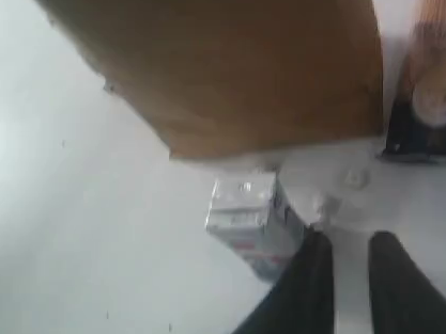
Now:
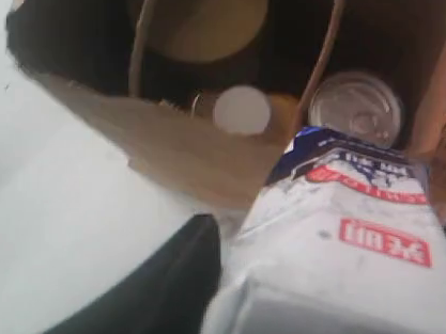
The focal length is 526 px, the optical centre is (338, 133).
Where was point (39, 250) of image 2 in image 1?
[85, 222]
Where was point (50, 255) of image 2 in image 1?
[95, 223]
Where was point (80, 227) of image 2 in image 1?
[118, 195]
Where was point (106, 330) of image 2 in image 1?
on the gripper
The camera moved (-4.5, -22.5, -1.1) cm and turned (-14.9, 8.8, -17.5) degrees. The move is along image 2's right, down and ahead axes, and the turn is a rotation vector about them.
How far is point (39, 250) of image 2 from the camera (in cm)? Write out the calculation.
Match in image 1: (85, 222)
Lens distortion: small
Corrected for the turn = (85, 222) rotated by (14.9, -8.8, 17.5) degrees = (-21, -14)
Parallax in y = -14 - 250 = -264 px
Pixels from centre = -14 - 133 = -147 px
Depth = (focal length * move down - pixels from centre * move ahead) / parallax = (526 * (-22.5) - (-147) * (-1.1)) / (-264) = (-11835 - 161.7) / (-264) = -11996.7 / (-264) = 45.4 cm
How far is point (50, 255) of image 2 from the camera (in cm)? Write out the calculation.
Match in image 1: (95, 223)
Lens distortion: small
Corrected for the turn = (95, 223) rotated by (14.9, -8.8, 17.5) degrees = (-9, -9)
Parallax in y = -9 - 255 = -264 px
Pixels from centre = -9 - 133 = -142 px
Depth = (focal length * move down - pixels from centre * move ahead) / parallax = (526 * (-22.5) - (-142) * (-1.1)) / (-264) = (-11835 - 156.2) / (-264) = -11991.2 / (-264) = 45.4 cm
